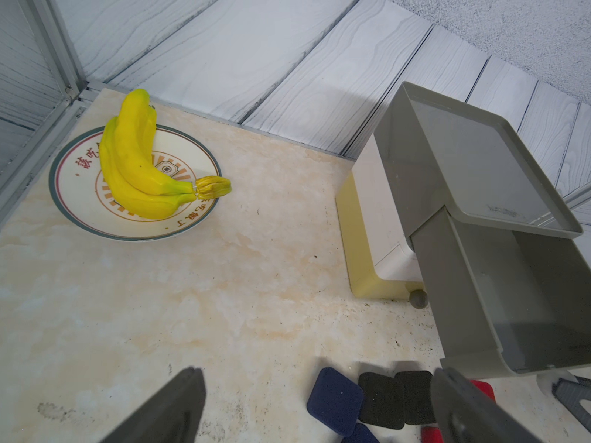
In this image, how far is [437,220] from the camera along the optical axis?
9.39 inches

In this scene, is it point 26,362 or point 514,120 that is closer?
point 26,362

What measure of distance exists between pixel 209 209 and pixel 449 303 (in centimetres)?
31.2

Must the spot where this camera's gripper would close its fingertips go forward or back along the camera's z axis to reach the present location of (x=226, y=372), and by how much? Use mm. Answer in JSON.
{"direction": "forward", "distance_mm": 190}

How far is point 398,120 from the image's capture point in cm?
31.3

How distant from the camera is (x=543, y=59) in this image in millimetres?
432

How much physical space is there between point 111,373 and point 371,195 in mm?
361

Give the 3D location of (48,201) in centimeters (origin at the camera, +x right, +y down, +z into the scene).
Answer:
(-30.3, -2.2, 32.5)

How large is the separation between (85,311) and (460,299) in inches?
14.80

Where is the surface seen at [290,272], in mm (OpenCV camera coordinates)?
(-5, 73, 370)

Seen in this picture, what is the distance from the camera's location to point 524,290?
0.276m

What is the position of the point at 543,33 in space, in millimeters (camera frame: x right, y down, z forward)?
(414, -295, 402)

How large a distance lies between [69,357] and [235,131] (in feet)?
1.268

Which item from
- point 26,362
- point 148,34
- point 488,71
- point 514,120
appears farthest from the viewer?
point 514,120

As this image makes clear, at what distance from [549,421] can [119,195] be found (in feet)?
2.352

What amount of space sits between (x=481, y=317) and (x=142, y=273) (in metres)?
0.356

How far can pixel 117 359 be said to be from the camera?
26.3 centimetres

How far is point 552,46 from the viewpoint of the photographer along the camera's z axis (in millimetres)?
415

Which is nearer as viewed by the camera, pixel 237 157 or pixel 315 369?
pixel 315 369

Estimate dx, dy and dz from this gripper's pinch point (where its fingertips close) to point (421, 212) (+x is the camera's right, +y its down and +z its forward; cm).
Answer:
(13.0, -6.3, 16.6)

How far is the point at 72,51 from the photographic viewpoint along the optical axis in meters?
0.420

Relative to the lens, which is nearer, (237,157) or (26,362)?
(26,362)

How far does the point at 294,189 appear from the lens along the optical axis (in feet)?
1.508

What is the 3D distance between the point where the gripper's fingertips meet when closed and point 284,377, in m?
0.240

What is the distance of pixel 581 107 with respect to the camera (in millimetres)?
499

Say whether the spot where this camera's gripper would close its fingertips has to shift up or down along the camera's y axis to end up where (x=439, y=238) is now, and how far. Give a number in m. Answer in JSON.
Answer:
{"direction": "up", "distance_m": 0.039}

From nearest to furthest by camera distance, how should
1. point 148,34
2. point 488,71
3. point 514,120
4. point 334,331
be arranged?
1. point 334,331
2. point 148,34
3. point 488,71
4. point 514,120
